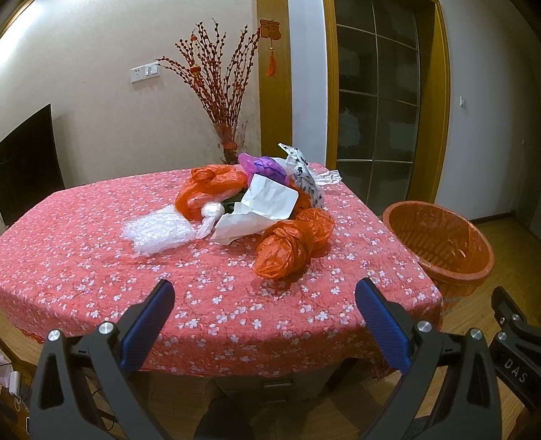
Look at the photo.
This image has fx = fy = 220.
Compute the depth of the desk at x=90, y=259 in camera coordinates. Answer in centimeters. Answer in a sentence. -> In camera coordinates, the desk at x=90, y=259 has a depth of 26.1 cm.
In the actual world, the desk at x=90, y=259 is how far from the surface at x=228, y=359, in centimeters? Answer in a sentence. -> The actual distance between the desk at x=90, y=259 and the surface at x=228, y=359 is close to 27.0 cm.
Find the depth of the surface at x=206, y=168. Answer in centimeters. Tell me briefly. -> The depth of the surface at x=206, y=168 is 36.5 cm.
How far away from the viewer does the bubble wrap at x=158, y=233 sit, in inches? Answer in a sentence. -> The distance between the lens and the bubble wrap at x=158, y=233 is 11.2 in.
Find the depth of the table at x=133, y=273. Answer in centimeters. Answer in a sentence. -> The distance from the camera to the table at x=133, y=273 is 24.6 cm.
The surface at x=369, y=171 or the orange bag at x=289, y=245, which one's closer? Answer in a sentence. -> In the depth comparison of the orange bag at x=289, y=245 and the surface at x=369, y=171, the closer one is the orange bag at x=289, y=245.
